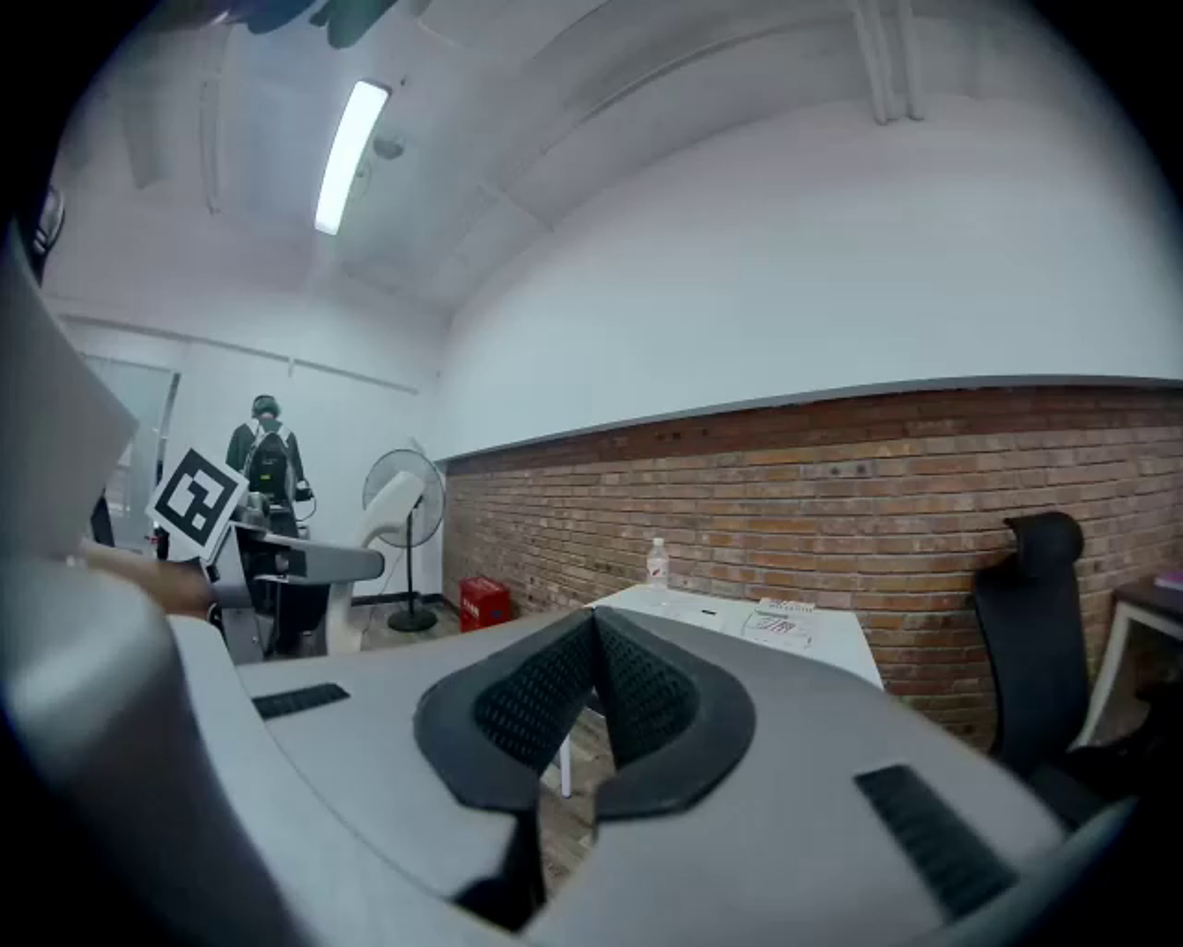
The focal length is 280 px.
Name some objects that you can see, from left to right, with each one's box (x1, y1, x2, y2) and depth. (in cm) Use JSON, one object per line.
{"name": "red crate", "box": [460, 577, 510, 633], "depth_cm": 151.1}
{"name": "clear plastic bottle", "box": [647, 538, 669, 588], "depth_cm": 88.6}

